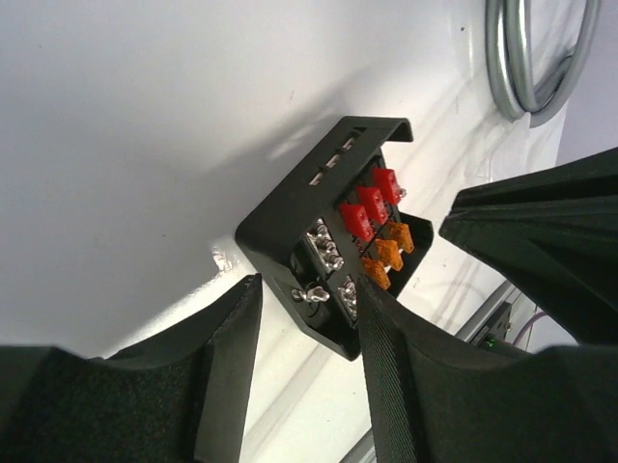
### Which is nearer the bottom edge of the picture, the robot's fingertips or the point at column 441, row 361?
The point at column 441, row 361.

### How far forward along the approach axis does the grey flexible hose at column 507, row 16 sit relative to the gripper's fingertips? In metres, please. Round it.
About 0.19 m.

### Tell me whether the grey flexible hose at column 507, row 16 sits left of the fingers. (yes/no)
No.

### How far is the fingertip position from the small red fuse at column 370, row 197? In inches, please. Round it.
About 2 in.

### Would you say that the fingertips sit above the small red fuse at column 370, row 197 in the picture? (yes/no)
No.

